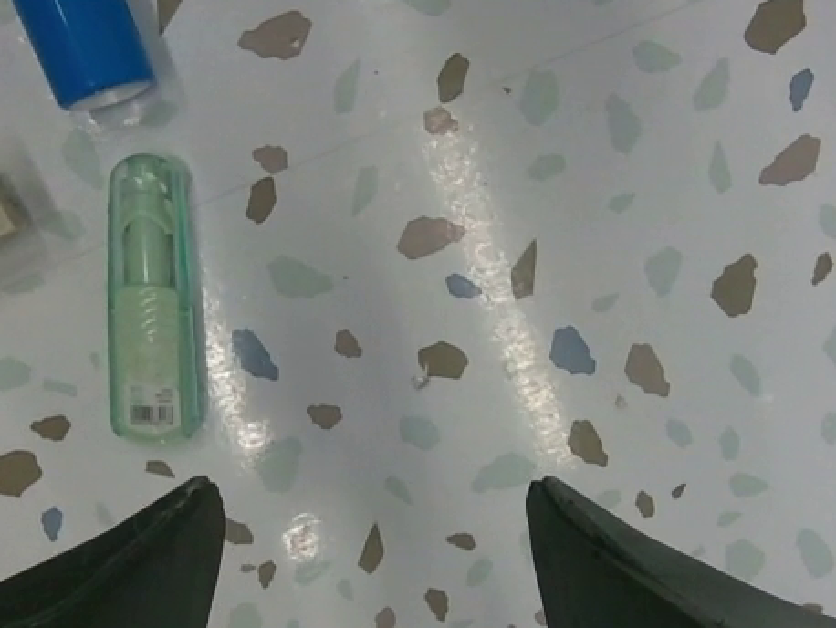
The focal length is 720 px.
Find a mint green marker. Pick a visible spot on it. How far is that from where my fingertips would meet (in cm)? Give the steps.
Where the fingertips would meet: pixel (372, 493), depth ≈ 14.9 cm
Mint green marker: pixel (152, 260), depth ≈ 20.8 cm
Ahead = object depth - fingertip depth = 20.8 - 14.9 = 5.9 cm
Right of the fingertips ≈ -6.5 cm
Down from the fingertips ≈ -6.1 cm
Distance = sqrt(ahead^2 + right^2 + down^2) = sqrt(5.9^2 + (-6.5)^2 + (-6.1)^2) = 10.7 cm
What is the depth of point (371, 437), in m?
0.24
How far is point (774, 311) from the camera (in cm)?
23.3
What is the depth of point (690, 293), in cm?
23.0
